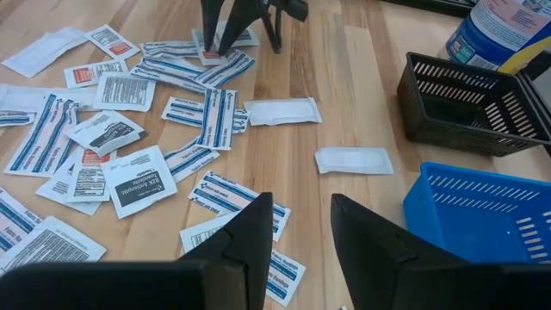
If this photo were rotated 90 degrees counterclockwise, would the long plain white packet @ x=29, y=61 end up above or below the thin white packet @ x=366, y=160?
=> below
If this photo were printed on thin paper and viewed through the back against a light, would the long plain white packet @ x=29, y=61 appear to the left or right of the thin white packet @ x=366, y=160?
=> right
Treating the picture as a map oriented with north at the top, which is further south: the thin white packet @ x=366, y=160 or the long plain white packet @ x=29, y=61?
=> the thin white packet
